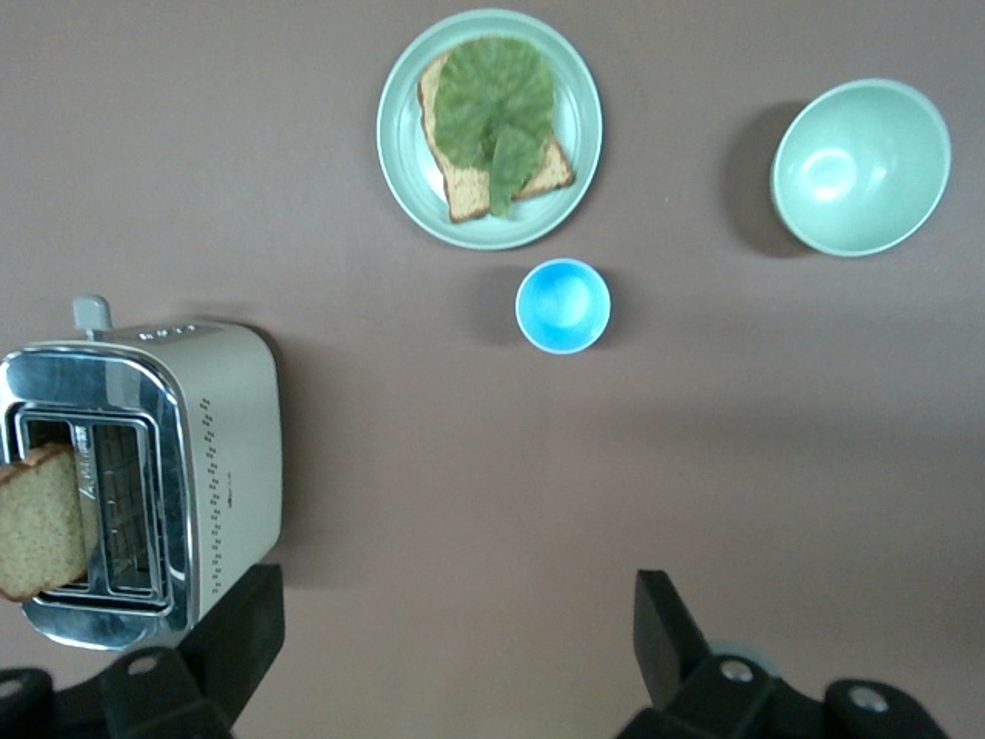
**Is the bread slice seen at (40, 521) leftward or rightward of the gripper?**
left

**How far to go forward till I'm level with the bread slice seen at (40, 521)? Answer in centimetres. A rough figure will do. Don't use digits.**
twenty-seven centimetres

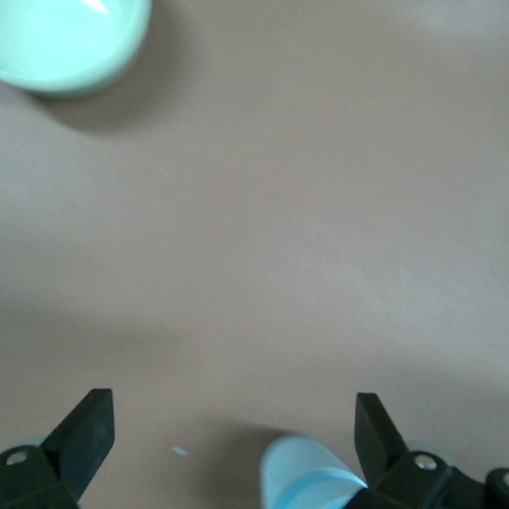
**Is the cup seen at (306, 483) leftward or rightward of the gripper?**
right

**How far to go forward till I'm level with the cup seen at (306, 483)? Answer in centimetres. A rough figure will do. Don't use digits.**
eight centimetres

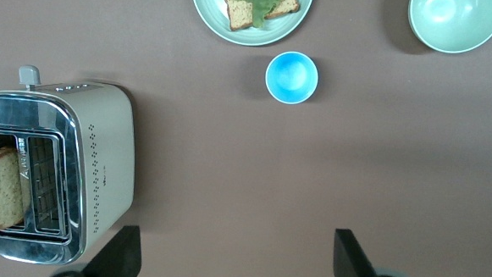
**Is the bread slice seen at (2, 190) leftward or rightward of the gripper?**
left

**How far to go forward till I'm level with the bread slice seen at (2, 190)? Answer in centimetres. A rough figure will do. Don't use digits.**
twenty-seven centimetres

